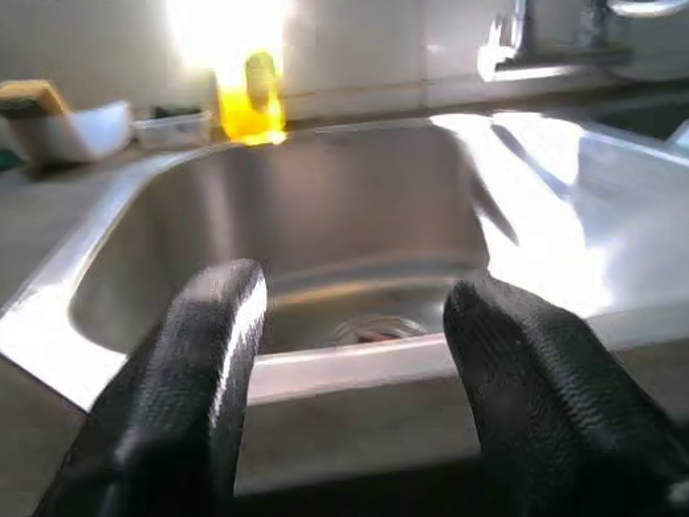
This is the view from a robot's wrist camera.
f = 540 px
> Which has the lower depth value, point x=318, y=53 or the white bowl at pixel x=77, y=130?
white bowl at pixel x=77, y=130
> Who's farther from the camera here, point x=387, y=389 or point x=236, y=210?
point x=236, y=210
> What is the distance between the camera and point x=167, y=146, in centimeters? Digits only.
57.6
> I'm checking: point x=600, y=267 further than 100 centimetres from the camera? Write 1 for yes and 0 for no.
0
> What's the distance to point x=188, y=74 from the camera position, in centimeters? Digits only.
62.5
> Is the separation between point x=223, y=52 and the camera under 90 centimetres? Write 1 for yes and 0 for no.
1
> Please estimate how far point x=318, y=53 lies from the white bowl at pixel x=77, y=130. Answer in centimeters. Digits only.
28.8
